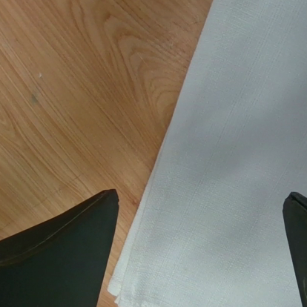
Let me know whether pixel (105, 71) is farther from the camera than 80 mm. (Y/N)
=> Y
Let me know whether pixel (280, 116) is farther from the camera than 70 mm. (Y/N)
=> Y
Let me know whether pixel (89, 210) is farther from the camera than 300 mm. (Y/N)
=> N
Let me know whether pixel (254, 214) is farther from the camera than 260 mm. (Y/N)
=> N
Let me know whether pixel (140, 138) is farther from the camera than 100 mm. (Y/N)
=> Y
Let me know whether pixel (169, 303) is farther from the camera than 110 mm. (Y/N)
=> Y
